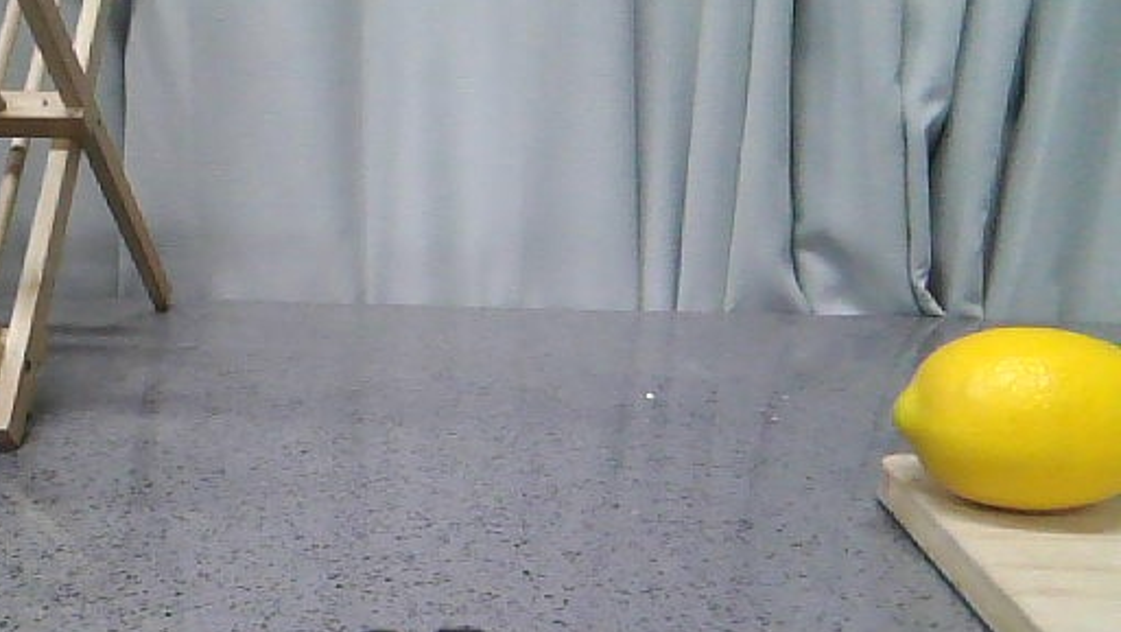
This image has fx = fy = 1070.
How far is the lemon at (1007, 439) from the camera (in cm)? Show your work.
Real size ≈ 6.2 cm
Edge pixels: (1007, 329), (1007, 508)
Size in pixels = 508 - 329 = 179 px
Depth = focal length * real size / size in pixels = 1070 * 6.2 / 179 = 37.1 cm
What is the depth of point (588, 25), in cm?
70.9
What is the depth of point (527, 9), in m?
0.71
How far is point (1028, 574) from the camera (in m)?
0.34
